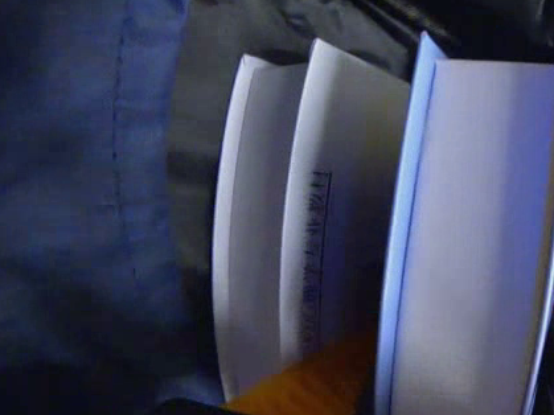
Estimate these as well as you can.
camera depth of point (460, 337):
7.9 centimeters
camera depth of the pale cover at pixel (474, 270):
7.7 centimeters
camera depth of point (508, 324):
7.3 centimeters
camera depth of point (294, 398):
9.1 centimeters
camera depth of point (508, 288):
7.3 centimeters
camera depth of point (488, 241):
7.5 centimeters
